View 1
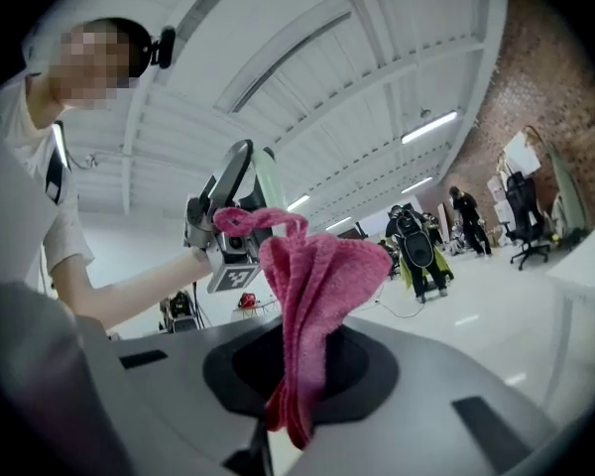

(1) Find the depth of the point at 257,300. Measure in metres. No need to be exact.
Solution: 3.1 m
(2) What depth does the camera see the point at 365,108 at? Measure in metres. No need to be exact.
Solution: 1.7 m
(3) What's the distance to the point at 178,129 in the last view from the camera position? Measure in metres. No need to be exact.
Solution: 1.3 m
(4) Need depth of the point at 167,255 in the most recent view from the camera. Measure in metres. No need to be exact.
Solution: 2.3 m
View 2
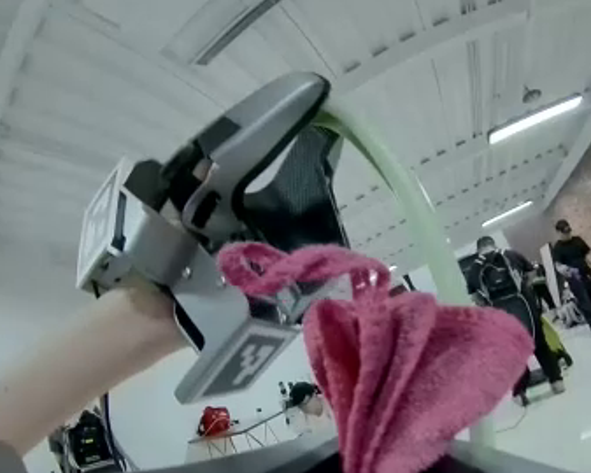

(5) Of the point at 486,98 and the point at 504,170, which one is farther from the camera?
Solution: the point at 504,170
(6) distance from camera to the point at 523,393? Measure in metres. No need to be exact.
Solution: 1.4 m
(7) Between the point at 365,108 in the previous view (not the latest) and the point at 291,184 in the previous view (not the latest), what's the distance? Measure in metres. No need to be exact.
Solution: 2.1 m
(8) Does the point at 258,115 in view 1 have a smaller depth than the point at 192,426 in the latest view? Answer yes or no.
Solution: yes
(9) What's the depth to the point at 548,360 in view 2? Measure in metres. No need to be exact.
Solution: 1.4 m
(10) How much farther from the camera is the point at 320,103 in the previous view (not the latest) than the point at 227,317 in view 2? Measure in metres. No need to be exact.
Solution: 1.4 m
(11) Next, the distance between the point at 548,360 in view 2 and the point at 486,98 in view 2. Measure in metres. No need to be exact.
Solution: 2.7 m
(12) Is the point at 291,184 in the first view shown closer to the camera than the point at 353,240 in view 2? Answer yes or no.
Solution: yes
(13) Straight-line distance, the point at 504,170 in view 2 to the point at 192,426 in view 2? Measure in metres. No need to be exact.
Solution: 5.9 m
